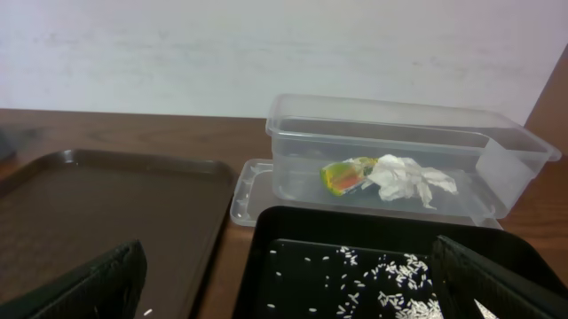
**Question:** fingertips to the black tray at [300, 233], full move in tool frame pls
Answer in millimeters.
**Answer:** 20 right / 137 down / 183 forward

